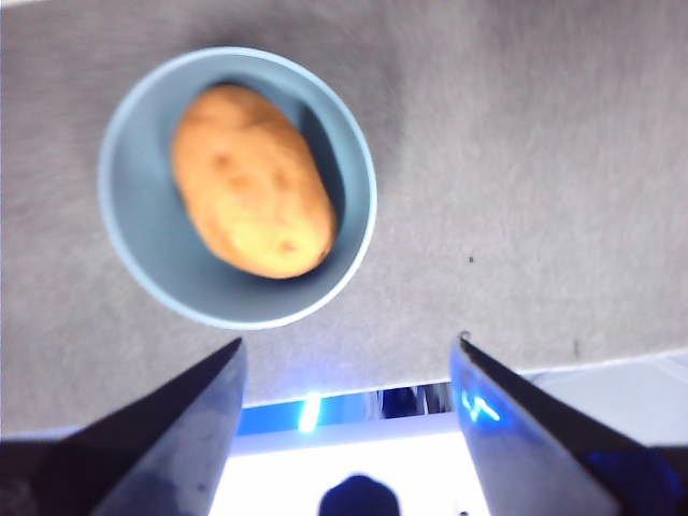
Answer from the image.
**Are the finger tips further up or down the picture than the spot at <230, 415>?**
Up.

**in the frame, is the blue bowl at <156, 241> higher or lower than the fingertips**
Higher.

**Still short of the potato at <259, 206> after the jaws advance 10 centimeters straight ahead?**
No.

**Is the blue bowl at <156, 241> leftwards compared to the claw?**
Yes.

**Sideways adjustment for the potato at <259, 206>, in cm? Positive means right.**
-3.9

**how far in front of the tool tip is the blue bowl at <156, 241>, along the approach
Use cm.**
10.5

